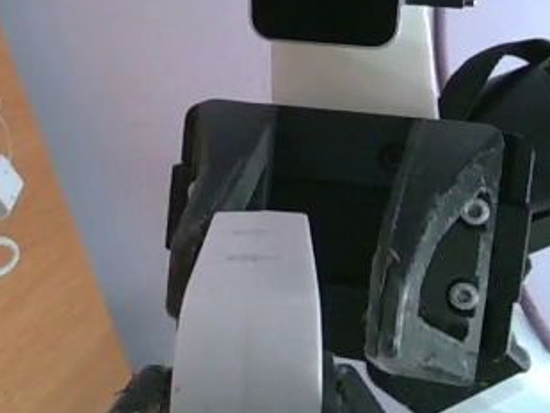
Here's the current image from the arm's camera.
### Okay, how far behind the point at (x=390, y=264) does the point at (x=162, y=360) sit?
69.1 centimeters farther.

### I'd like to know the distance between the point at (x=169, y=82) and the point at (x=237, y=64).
7.8 centimeters

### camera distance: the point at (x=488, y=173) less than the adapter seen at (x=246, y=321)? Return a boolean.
false

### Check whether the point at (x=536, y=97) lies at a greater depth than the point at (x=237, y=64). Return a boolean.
false

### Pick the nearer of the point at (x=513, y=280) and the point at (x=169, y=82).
It looks like the point at (x=513, y=280) is nearer.

